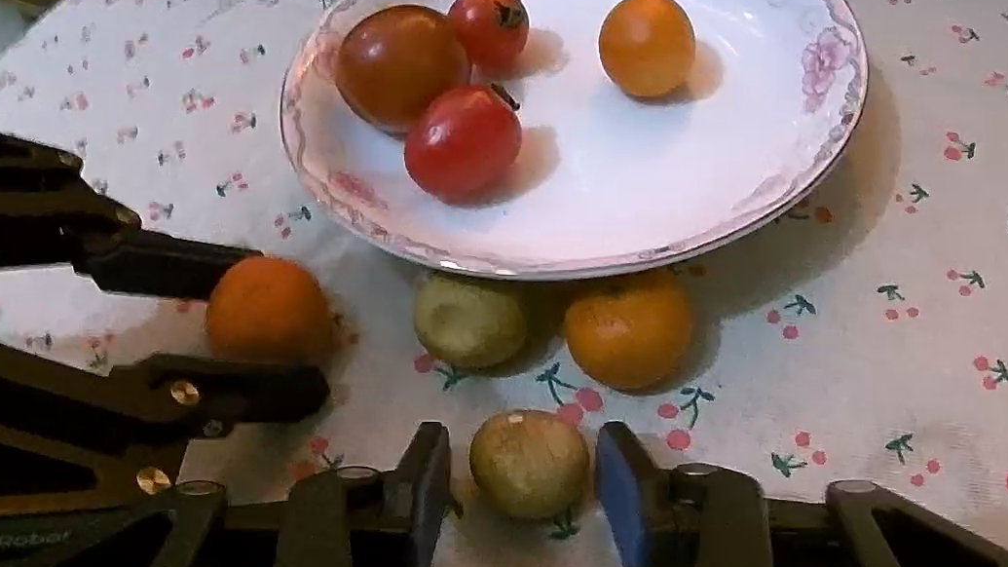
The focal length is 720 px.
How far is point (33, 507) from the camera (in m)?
0.100
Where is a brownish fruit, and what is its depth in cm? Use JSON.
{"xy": [527, 462], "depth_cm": 14.5}
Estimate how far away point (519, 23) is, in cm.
22.8
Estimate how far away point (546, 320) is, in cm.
19.2
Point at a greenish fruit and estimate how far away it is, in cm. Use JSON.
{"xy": [468, 320], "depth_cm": 17.1}
